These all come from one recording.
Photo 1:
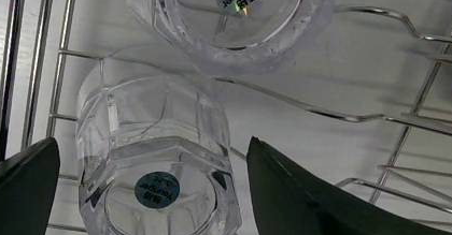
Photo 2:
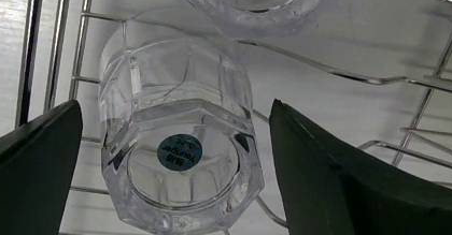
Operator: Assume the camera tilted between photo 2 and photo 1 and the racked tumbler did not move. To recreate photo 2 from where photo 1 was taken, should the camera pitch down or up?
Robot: down
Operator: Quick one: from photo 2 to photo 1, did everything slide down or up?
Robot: down
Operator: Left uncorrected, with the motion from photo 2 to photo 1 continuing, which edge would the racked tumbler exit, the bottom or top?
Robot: bottom
